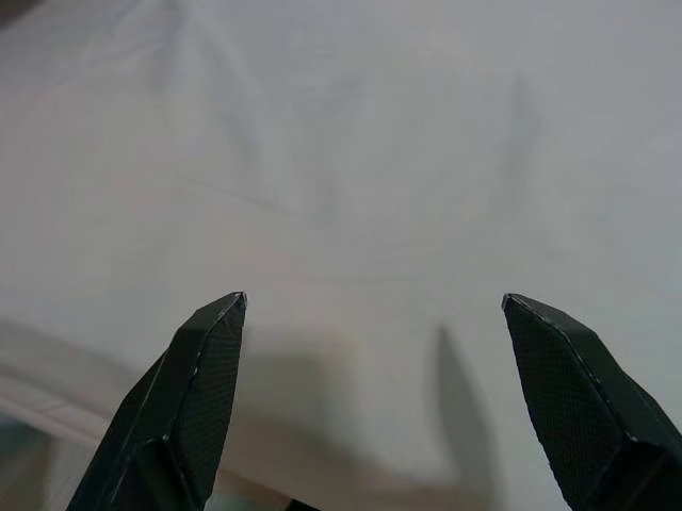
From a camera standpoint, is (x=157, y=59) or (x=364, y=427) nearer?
(x=364, y=427)

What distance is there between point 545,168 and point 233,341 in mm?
152

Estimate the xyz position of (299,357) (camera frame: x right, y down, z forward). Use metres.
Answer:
(-0.014, 0.037, 0.147)

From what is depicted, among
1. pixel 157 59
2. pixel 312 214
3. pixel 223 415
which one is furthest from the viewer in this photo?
pixel 157 59

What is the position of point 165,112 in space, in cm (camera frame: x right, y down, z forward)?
(-9.2, -7.3, 22.6)

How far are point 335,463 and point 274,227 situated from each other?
91 mm

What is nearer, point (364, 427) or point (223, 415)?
point (223, 415)

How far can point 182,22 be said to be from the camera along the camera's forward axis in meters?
0.279

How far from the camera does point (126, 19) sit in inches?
11.35

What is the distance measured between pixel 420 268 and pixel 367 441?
0.064 m

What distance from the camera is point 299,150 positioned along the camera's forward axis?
0.663 ft

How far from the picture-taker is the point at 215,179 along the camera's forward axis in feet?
0.642

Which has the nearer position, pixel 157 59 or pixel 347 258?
pixel 347 258

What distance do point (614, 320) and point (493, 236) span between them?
4.9cm

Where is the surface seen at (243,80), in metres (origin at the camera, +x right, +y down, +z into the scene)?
(-0.053, -0.094, 0.237)

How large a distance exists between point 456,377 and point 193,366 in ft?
0.309

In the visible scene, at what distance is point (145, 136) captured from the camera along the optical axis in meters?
0.216

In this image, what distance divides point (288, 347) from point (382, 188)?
0.078m

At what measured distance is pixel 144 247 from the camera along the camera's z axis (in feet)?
0.581

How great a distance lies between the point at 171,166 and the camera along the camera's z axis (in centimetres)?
20.3

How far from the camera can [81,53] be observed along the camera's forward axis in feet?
0.878

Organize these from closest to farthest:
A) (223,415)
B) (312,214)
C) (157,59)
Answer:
1. (223,415)
2. (312,214)
3. (157,59)

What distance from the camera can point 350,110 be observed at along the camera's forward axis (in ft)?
0.708
